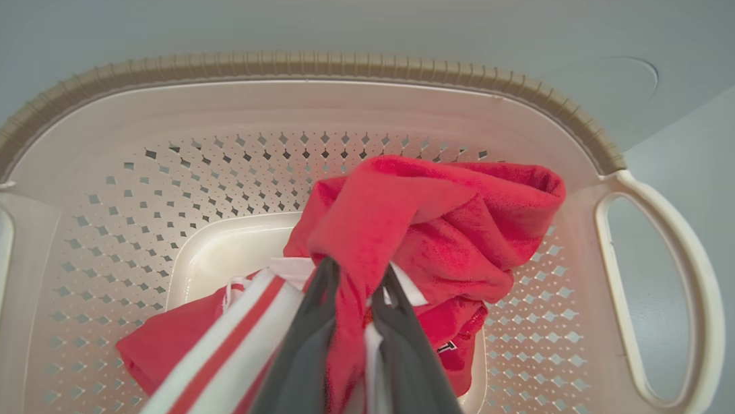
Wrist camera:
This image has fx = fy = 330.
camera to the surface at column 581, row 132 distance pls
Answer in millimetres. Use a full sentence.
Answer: Relative to the camera, the surface at column 581, row 132 sits at a depth of 145 mm.
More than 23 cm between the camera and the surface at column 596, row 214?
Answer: no
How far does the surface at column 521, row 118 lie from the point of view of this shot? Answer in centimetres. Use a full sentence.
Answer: From where the picture was taken, the surface at column 521, row 118 is about 15.8 cm away.
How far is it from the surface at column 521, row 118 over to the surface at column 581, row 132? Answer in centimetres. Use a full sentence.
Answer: In the real scene, the surface at column 521, row 118 and the surface at column 581, row 132 are separated by 2.6 cm, point to point.
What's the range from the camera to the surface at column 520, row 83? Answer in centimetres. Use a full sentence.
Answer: The distance between the lens and the surface at column 520, row 83 is 15.0 cm.
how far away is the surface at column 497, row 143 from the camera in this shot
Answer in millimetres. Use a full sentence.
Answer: Relative to the camera, the surface at column 497, row 143 sits at a depth of 172 mm.
